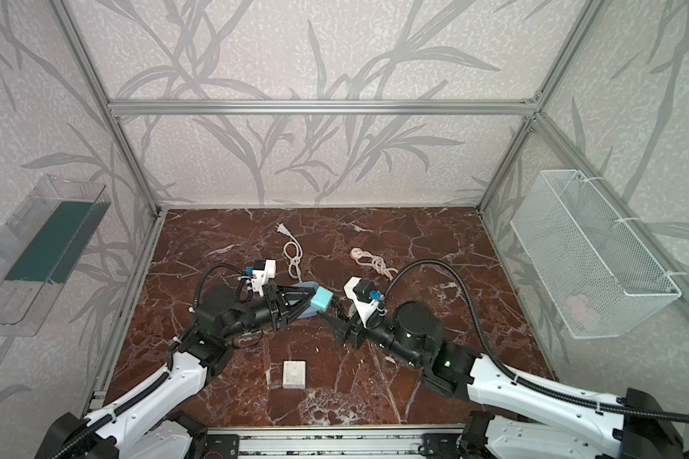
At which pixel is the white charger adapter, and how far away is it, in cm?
(294, 377), 83.5 cm
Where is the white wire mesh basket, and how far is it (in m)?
(606, 295), 0.632 m
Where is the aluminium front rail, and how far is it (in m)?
(417, 449), 0.737 m
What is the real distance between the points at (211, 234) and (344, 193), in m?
0.489
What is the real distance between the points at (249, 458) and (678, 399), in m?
0.834
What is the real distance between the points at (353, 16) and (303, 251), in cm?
65.3
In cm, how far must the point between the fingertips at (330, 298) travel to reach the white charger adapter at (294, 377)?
25.7
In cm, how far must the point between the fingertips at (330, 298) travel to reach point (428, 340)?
22.3
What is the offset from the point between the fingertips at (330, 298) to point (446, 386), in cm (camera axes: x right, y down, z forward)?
17.4, 11.3, -16.2
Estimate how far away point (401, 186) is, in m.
1.230
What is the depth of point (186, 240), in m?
1.146
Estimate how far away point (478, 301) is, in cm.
100.3
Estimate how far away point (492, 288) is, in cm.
103.4
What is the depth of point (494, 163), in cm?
114.9
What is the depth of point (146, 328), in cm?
94.4
